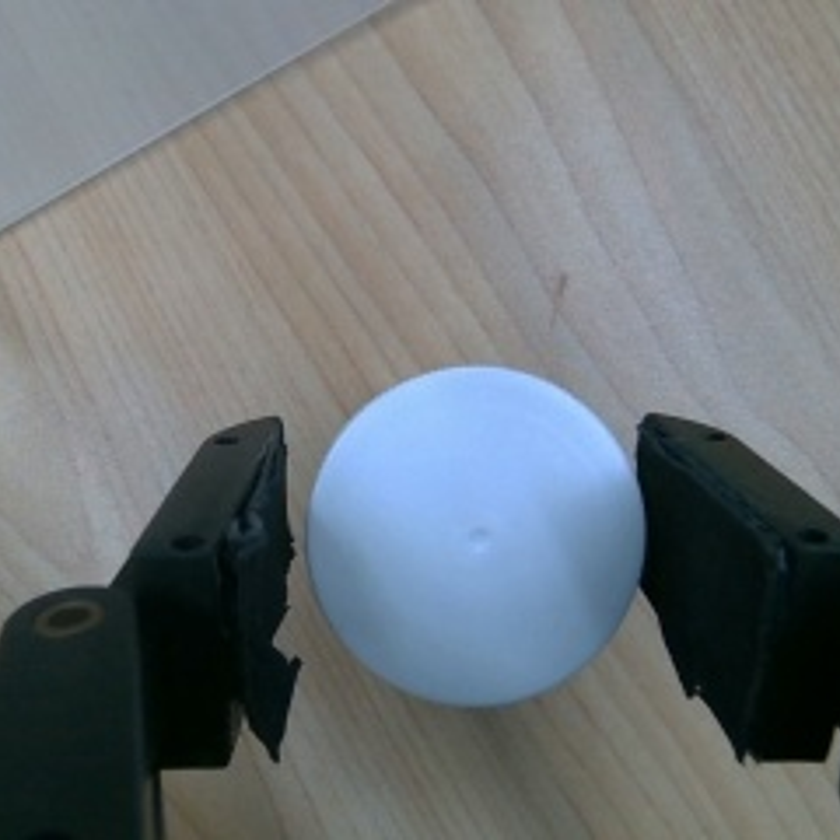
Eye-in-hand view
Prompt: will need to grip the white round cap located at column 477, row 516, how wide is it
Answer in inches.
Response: Probably around 1.5 inches.

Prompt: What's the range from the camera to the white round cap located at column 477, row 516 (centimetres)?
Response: 8.3 centimetres from the camera.

